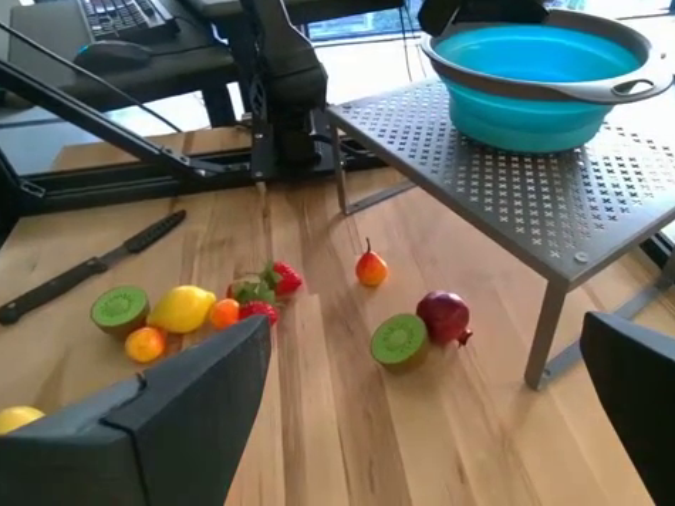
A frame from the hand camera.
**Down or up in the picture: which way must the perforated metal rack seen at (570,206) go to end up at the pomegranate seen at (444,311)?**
down

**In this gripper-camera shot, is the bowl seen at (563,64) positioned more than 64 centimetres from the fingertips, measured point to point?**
no

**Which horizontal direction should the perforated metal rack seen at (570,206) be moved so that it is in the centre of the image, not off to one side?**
left

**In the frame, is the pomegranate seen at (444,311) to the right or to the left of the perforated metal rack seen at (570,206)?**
left

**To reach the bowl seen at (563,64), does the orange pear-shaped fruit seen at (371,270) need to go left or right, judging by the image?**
right

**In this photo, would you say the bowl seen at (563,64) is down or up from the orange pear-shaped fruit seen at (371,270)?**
up

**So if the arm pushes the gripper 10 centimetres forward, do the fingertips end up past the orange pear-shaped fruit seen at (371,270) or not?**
no

